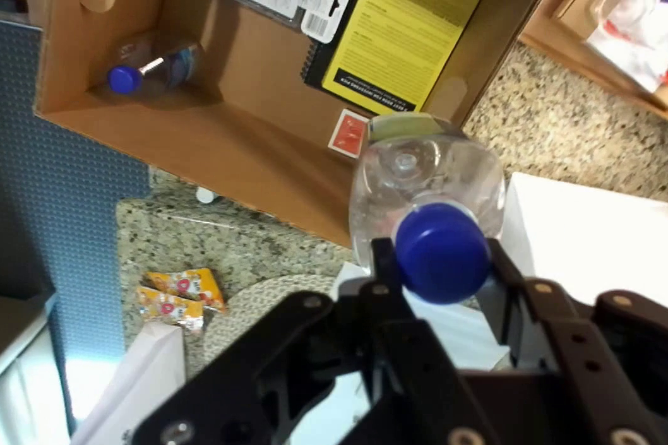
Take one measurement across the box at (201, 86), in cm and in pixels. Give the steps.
Actual size ≈ 38.8 cm
Opposite edges: (49, 21), (328, 141)
Apparent size = √((328 - 49)² + (141 - 21)²) = 304 px
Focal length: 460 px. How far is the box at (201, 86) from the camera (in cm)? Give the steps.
Distance = focal length · actual size / apparent size = 460 · 38.8 / 304 = 58.7 cm
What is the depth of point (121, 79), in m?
0.513
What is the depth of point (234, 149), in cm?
59.0
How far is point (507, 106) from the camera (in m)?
0.690
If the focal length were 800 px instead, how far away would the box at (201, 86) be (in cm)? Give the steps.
Distance = focal length · actual size / apparent size = 800 · 38.8 / 304 = 102.1 cm
